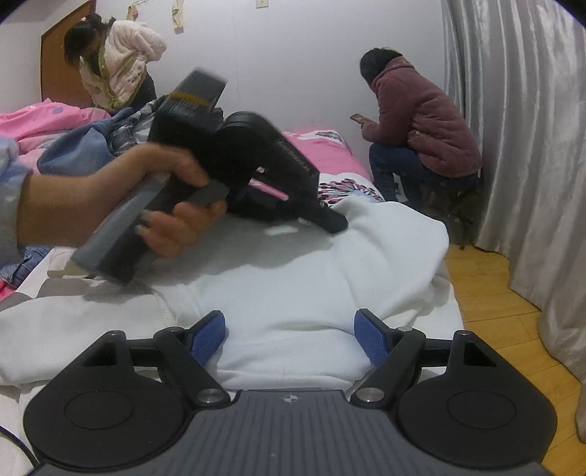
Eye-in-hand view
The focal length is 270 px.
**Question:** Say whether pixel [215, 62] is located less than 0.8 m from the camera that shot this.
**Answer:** no

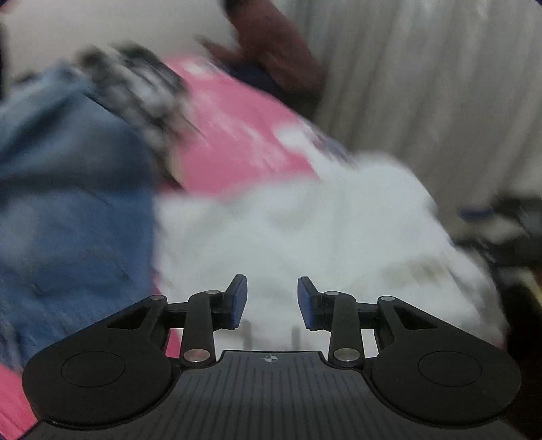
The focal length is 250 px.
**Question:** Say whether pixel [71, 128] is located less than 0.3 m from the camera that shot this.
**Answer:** yes

